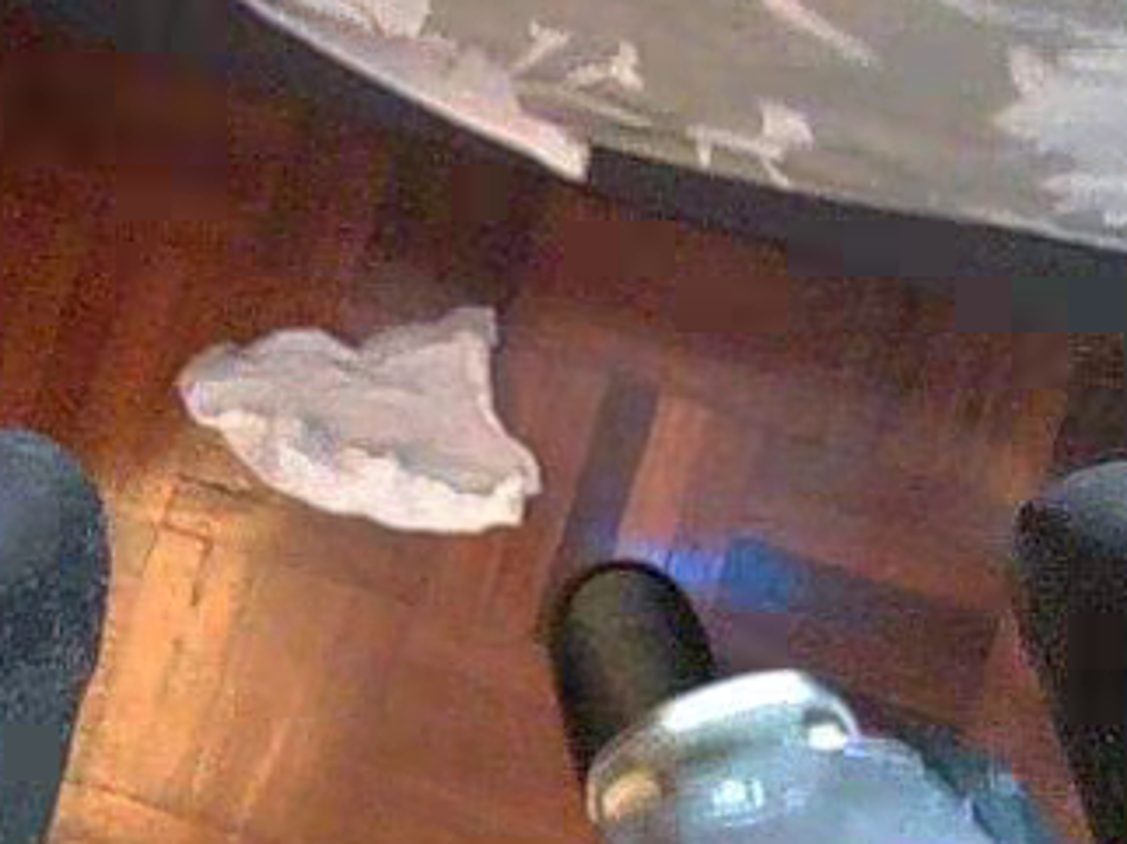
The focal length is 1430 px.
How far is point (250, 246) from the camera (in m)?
0.673
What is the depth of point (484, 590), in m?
0.665
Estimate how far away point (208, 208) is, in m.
0.675
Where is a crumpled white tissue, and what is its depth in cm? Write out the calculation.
Location: (369, 418)
Opposite edges: (349, 343), (370, 521)
Apparent size = sqrt((370 - 349)^2 + (521 - 343)^2) = 179 px
Real size ≈ 8.2 cm
Depth = focal length * real size / apparent size = 1430 * 8.2 / 179 = 65.5 cm
